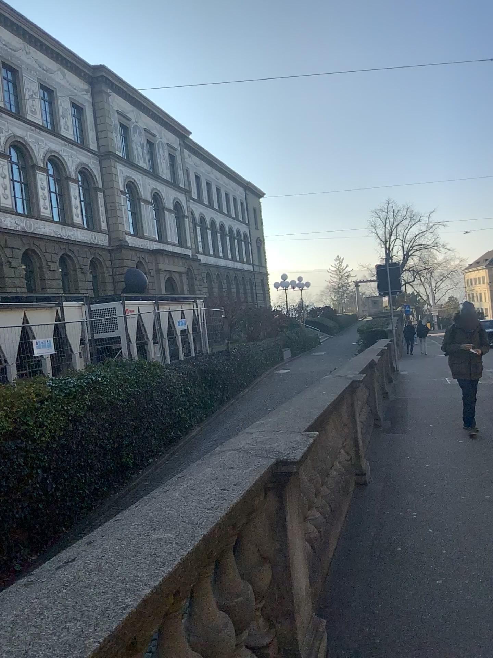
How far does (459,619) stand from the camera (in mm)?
2871

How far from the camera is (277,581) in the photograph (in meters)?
2.30

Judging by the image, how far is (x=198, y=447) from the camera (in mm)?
2438

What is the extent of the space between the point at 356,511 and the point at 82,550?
12.2 ft

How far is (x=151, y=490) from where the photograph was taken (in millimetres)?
1783

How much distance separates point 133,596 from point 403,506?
4.06 m

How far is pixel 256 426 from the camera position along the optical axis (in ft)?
9.27

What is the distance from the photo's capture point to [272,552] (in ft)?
7.60

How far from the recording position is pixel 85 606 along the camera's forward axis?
3.43 feet

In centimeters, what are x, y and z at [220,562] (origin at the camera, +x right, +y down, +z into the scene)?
(-9, 85, 192)

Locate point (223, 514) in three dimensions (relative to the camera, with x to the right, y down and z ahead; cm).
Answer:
(-7, 57, 162)

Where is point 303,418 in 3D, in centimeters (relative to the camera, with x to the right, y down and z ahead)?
(34, 57, 319)

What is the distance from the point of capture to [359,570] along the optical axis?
11.3 feet

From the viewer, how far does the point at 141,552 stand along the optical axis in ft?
4.20
